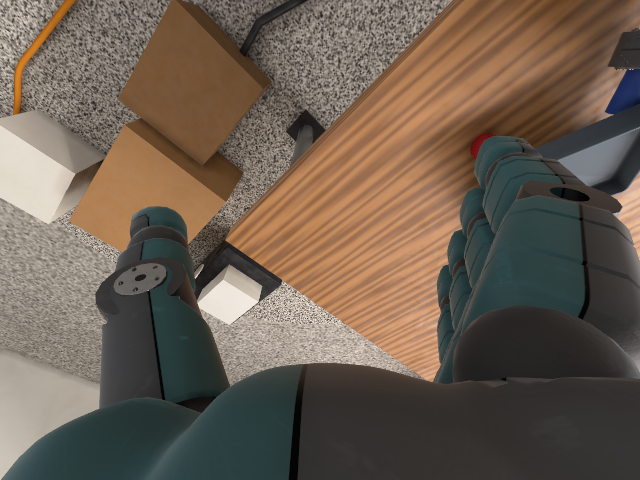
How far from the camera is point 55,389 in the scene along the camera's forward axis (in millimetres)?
2320

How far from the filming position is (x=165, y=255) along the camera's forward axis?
127 mm

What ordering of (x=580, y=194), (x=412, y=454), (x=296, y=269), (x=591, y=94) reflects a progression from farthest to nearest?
(x=296, y=269)
(x=591, y=94)
(x=580, y=194)
(x=412, y=454)

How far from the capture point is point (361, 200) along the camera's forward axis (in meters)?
0.522

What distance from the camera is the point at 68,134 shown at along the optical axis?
1281 millimetres

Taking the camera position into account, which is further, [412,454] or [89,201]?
[89,201]

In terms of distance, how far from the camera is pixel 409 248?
0.583m

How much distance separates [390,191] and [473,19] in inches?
10.06

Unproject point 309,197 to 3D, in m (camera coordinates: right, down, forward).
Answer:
(-0.019, -0.077, 0.519)

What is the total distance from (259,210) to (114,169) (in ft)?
2.879

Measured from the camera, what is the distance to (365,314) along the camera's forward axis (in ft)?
2.289

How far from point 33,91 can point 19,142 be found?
0.270m

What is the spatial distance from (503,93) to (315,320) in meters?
1.828

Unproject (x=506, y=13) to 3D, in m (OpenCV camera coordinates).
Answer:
(0.241, -0.293, 0.369)

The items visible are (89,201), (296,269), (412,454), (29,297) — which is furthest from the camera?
(29,297)

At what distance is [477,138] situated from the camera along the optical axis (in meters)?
0.453

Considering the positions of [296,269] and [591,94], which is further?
[296,269]

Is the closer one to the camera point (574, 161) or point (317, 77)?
point (574, 161)

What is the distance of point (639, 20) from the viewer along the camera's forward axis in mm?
372

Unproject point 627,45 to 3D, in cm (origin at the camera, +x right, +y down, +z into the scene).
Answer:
(32.4, -20.5, 30.0)

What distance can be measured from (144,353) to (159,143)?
1187 mm

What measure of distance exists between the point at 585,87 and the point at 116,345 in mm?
614

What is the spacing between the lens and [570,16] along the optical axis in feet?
1.214
